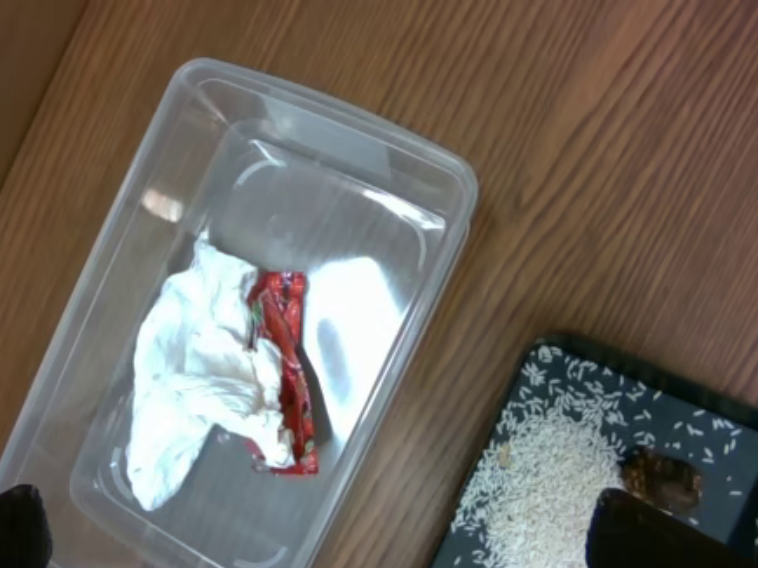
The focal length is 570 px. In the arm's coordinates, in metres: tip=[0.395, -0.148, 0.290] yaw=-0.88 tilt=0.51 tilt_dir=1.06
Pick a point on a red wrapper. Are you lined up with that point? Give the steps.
Red wrapper: pixel (276, 298)
Where the gripper would land: (402, 382)
Offset right in the image ~ -0.085 m
Offset up in the image ~ 0.056 m
Image right, in the arm's axes = (cos(yaw), sin(yaw)) = (cos(-0.88), sin(-0.88)) = (0.637, -0.771)
Image up, in the arm's axes = (-sin(yaw), cos(yaw)) = (0.771, 0.637)
Move = offset right * image right + offset up * image up = -0.085 * (0.637, -0.771) + 0.056 * (0.771, 0.637) = (-0.011, 0.101) m
New position = tip + move = (0.395, -0.148) + (-0.011, 0.101) = (0.384, -0.047) m
Length of the move = sqrt((-0.011)**2 + 0.101**2) = 0.102 m
Lined up (within 0.02 m)? 0.102 >= 0.02, so no
